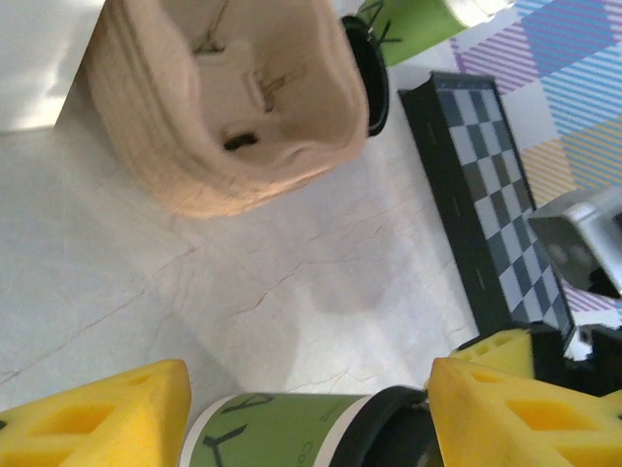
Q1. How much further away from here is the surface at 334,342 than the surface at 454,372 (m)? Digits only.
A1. 0.196

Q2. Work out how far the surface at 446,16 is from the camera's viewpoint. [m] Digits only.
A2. 0.310

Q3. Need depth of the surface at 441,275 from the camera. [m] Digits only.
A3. 0.391

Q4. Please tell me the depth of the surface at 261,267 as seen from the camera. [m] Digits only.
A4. 0.247

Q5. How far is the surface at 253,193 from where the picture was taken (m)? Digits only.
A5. 0.150

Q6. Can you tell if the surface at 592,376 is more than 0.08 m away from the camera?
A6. Yes

